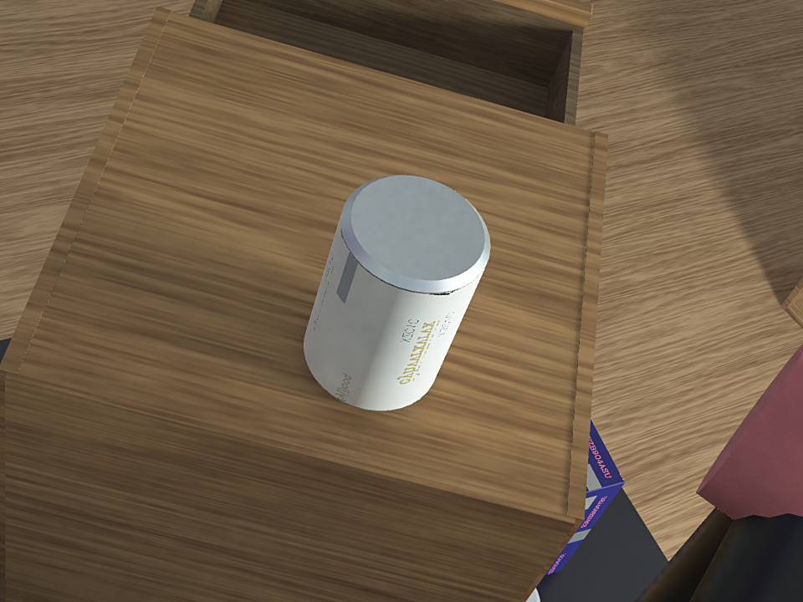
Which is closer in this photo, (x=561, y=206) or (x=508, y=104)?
(x=561, y=206)

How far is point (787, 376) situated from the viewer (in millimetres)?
505

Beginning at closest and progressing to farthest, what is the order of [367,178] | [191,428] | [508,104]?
1. [191,428]
2. [367,178]
3. [508,104]

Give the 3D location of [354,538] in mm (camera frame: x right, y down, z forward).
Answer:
(-26, 130, 711)

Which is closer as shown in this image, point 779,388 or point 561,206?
point 779,388

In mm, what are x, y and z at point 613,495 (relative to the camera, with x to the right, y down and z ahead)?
(172, 158, 1050)

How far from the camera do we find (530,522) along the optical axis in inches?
26.47

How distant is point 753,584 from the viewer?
19.67 inches

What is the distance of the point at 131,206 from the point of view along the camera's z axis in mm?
727

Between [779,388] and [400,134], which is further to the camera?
[400,134]

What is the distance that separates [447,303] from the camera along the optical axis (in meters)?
0.611

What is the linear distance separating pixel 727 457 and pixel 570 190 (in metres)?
0.336

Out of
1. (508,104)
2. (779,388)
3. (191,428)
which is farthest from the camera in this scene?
(508,104)

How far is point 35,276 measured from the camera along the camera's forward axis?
2143 mm

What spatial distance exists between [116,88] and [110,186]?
5.877 feet

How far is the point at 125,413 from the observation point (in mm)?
650

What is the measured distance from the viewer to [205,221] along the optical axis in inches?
28.84

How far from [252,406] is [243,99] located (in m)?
0.225

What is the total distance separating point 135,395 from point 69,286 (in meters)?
0.076

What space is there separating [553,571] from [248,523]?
50.1 centimetres

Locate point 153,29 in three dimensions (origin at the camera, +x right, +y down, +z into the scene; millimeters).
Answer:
(-157, -172, 819)

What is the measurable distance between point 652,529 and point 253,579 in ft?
4.799

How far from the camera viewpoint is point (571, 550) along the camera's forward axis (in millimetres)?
1123
